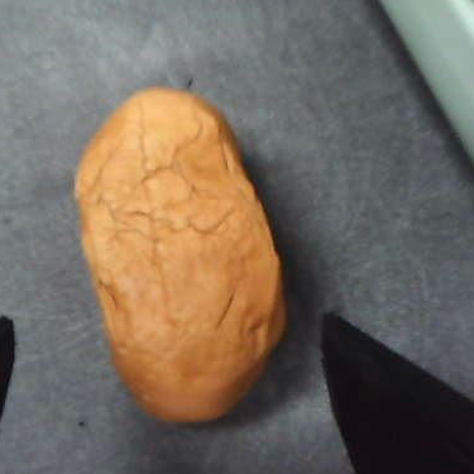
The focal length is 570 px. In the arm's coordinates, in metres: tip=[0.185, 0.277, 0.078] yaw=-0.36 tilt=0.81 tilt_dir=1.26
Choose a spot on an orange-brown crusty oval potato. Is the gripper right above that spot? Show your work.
Orange-brown crusty oval potato: at (178, 250)
Going straight down, the gripper lands at: (172, 343)
Gap right in the image ≈ 0.002 m
Gap up in the image ≈ 0.021 m
Image right, in the arm's axes = (cos(yaw), sin(yaw)) = (cos(-0.36), sin(-0.36)) = (0.936, -0.352)
Image up, in the arm's axes = (-sin(yaw), cos(yaw)) = (0.352, 0.936)
Move = gap right * image right + gap up * image up = 0.002 * (0.936, -0.352) + 0.021 * (0.352, 0.936) = (0.009, 0.019) m
New position = tip + move = (0.185, 0.277) + (0.009, 0.019) = (0.194, 0.296) m
Distance to move = sqrt(0.009^2 + 0.019^2) = 0.021 m
Lined up (within 0.02 m)? 0.021 >= 0.02, so no
